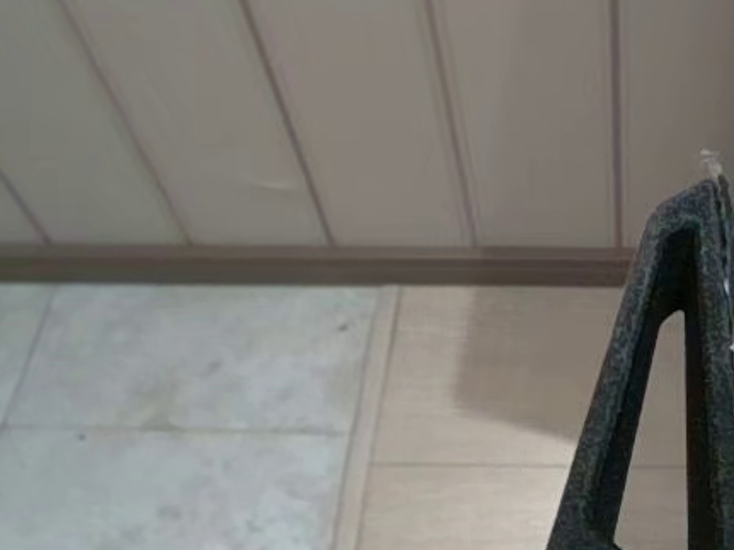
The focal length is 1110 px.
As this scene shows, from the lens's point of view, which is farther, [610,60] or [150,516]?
[150,516]

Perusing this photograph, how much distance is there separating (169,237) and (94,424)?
0.602 ft

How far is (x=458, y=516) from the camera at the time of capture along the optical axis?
0.91 metres

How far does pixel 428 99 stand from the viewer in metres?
0.85

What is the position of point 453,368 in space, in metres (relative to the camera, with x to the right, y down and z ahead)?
(0.080, 0.083, 0.992)

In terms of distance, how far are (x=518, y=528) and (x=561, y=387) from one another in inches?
5.26

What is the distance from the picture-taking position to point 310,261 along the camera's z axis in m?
1.07

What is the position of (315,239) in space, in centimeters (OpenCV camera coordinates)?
(-4.1, -3.3, 105.4)

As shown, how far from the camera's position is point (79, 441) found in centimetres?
102.9

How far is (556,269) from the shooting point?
3.303 feet

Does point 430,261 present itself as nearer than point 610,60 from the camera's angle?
No

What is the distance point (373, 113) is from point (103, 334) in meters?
0.37

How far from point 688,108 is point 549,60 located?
11.2 cm

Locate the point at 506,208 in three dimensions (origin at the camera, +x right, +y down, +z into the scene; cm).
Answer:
(12.1, -5.7, 95.0)

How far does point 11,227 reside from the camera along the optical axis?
1.13 meters

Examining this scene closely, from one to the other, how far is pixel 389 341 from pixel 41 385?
1.010ft

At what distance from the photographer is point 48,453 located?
102.9 cm

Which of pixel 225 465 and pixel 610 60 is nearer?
pixel 610 60

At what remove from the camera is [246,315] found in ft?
3.52

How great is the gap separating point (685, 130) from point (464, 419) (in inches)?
12.48

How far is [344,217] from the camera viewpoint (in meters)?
1.01
